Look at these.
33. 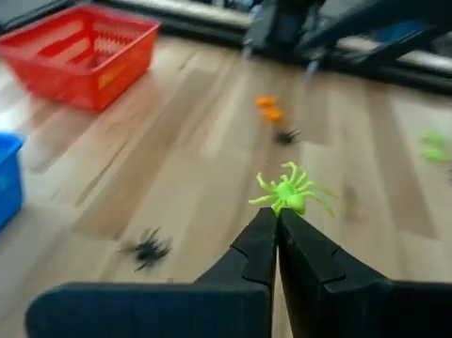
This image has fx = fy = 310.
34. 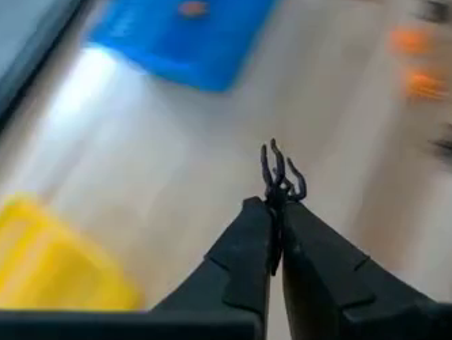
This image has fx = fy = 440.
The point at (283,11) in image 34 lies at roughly 356mm from the camera.
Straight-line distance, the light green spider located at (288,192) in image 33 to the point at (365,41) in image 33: 572mm.
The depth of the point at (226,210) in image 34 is 309mm.
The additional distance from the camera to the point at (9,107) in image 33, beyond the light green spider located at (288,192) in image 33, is 226mm.
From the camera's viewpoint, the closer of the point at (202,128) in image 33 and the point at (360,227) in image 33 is the point at (360,227) in image 33.
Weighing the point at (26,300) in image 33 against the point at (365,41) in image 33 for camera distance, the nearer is the point at (26,300) in image 33.
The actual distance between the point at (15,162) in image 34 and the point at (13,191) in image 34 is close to 28mm.
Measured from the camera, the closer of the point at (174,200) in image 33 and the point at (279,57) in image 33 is the point at (174,200) in image 33.
